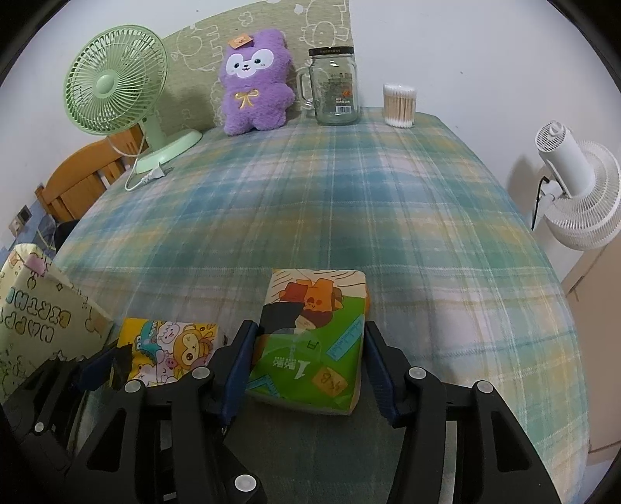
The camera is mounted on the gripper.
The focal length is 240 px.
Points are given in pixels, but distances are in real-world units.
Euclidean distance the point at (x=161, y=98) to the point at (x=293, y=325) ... 24.8 inches
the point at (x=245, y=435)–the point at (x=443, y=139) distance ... 16.4 inches
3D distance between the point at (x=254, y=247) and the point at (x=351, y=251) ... 2.9 inches
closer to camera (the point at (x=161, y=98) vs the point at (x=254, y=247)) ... the point at (x=254, y=247)
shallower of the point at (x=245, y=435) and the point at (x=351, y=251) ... the point at (x=245, y=435)
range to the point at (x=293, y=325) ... 4.2 inches
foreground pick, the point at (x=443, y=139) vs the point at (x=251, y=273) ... the point at (x=251, y=273)
